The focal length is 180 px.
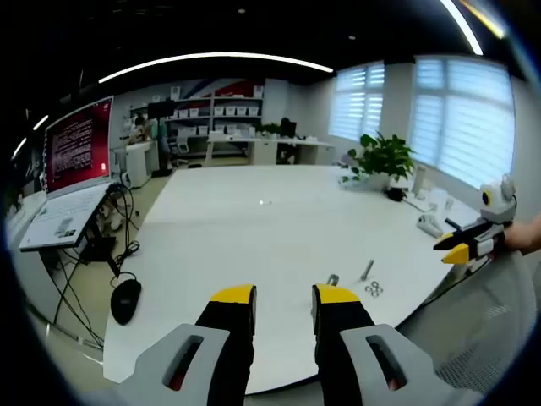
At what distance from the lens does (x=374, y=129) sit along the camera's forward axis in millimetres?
2839

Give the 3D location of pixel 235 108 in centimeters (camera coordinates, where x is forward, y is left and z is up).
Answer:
(462.2, 136.9, 288.6)

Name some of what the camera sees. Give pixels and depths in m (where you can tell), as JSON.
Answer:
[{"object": "washers", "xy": [373, 289], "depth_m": 0.340}, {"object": "stud", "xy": [366, 271], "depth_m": 0.360}, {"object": "open laptop", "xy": [72, 173]}, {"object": "potted plant", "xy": [385, 156], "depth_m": 0.839}, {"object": "black mouse", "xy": [125, 300]}, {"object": "bolt", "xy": [333, 279], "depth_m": 0.294}]

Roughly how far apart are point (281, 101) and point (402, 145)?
5049 millimetres

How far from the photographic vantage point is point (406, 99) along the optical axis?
6.496 feet

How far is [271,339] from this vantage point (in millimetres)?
238

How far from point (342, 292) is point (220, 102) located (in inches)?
223.34

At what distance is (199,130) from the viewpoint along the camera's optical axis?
4.515m

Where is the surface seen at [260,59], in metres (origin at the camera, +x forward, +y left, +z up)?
(3.686, 0.574, 4.034)

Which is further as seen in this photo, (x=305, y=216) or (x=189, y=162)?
(x=189, y=162)

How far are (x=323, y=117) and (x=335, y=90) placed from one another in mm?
838

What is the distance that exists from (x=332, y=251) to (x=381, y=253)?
16.0 cm

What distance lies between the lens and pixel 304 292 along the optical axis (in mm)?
338

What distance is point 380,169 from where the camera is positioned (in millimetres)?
888

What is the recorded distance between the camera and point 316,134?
4.612 meters

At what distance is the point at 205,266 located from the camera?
37.4cm

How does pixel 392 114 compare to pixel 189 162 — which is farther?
pixel 189 162
